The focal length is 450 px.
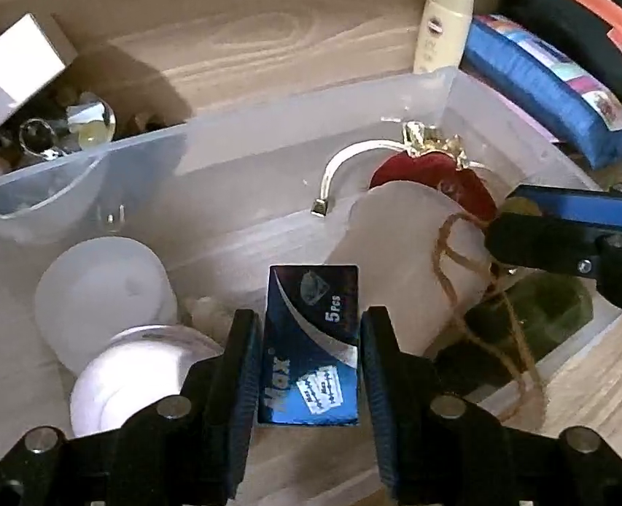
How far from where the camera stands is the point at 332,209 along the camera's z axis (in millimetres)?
258

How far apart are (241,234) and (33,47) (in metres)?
0.145

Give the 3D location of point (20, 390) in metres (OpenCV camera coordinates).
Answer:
(-0.102, 0.051, 0.130)

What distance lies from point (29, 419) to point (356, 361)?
114 mm

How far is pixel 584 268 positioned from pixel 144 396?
0.465 ft

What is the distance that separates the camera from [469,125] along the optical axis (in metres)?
0.235

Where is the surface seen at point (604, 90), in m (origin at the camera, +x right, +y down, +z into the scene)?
(0.227, -0.120, 0.277)

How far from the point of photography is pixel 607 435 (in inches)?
6.92

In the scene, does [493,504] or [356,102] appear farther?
[356,102]

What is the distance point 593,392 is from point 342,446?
13.4 cm

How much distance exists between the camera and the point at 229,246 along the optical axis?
23.7 centimetres

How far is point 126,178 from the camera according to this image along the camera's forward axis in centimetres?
18.7

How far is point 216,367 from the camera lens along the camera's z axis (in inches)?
3.80

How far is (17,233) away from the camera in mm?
177

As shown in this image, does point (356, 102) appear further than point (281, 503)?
Yes

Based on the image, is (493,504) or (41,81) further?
(41,81)

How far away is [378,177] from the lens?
0.229m

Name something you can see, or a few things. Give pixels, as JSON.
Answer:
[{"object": "clear bin", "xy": [80, 182]}]
